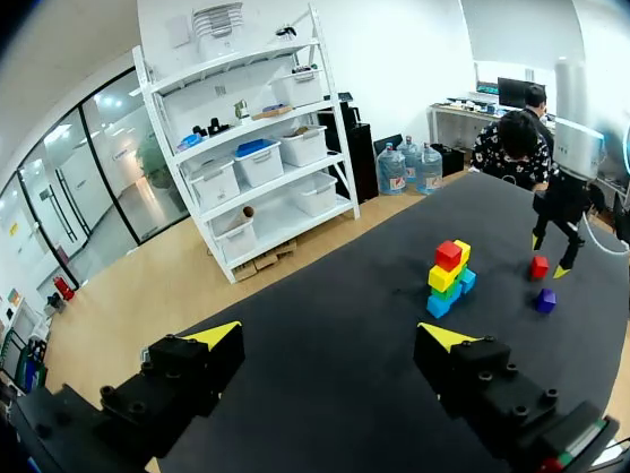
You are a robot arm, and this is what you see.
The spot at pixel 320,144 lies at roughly 5 ft from the camera.
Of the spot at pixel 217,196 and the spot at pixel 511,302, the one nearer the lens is the spot at pixel 511,302.
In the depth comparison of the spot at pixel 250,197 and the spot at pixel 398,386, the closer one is the spot at pixel 398,386.
